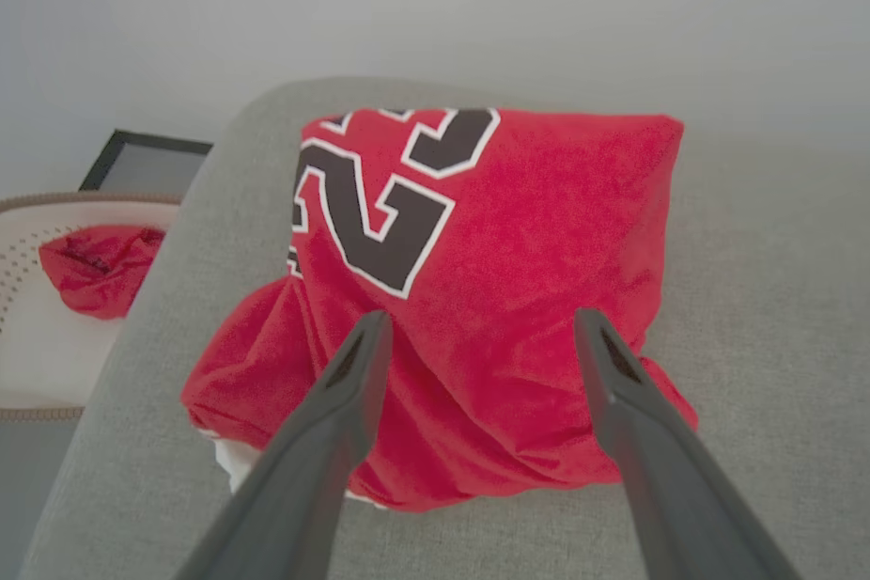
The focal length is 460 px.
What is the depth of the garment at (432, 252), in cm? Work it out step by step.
Physical size ≈ 16.7 cm
Opposite edges: (400, 508), (451, 110)
Size in the image = √((451 − 400)² + (508 − 110)²) = 401 px
Depth = focal length × physical size ÷ size in the image = 460 × 16.7 ÷ 401 = 19.2 cm
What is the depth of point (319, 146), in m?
0.203
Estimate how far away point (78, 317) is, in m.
0.512
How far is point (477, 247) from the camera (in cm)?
18.6
